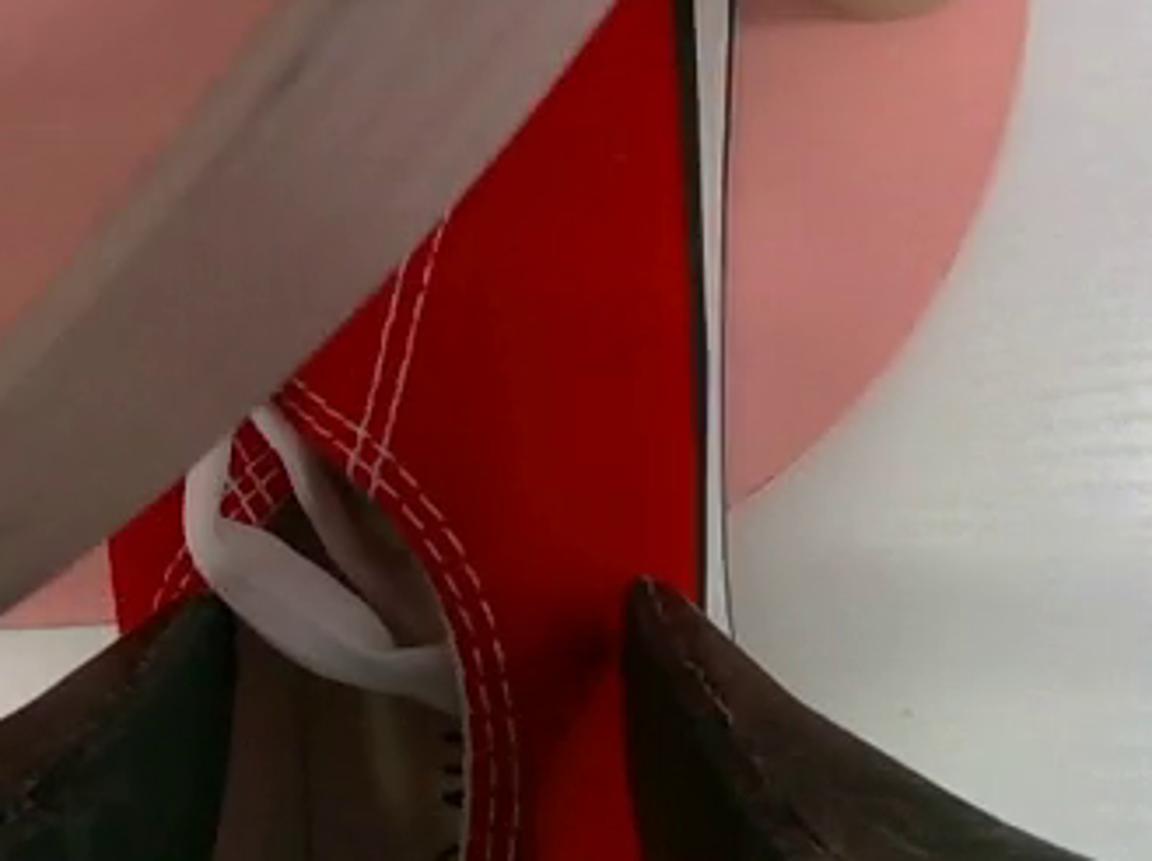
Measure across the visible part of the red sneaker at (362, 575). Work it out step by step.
Real size ≈ 7.1 cm
Edges: (117, 572), (719, 580)
Size in the image = √((719 - 117)² + (580 - 572)²) = 602 px
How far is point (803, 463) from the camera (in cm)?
21.6
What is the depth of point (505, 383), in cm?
14.6
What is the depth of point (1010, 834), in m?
0.08
